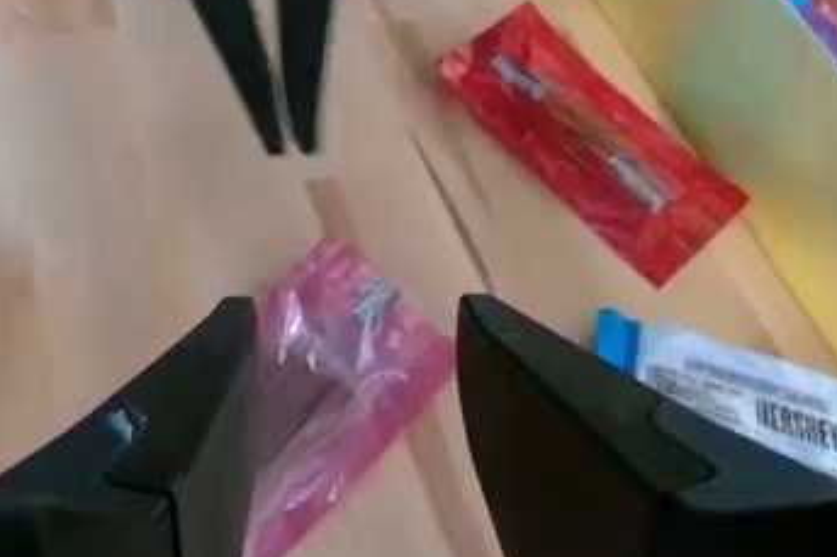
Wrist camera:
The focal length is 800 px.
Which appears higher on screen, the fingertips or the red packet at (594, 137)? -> the red packet at (594, 137)
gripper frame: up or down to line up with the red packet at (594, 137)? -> down
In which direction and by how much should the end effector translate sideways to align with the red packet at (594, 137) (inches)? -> right 3.6 in
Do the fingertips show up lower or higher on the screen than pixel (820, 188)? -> lower
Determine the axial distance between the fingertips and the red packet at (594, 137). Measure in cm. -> 17.6 cm
